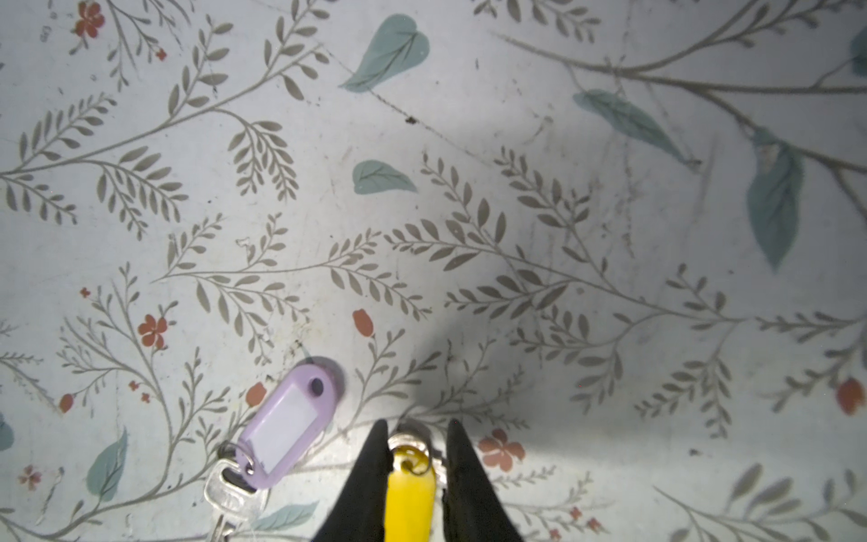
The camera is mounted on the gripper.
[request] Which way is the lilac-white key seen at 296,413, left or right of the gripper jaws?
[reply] The lilac-white key seen at 296,413? left.
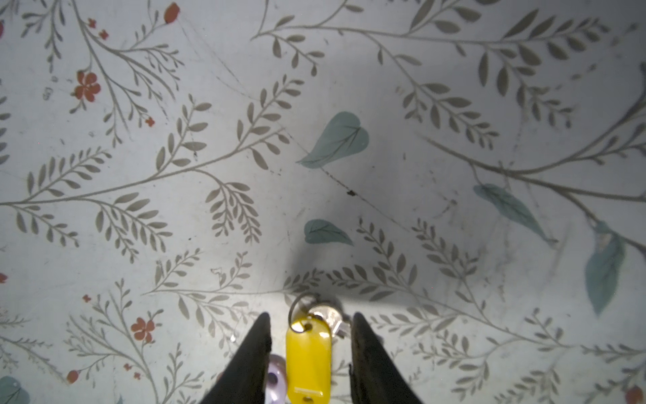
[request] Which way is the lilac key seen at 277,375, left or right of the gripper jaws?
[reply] The lilac key seen at 277,375? left.
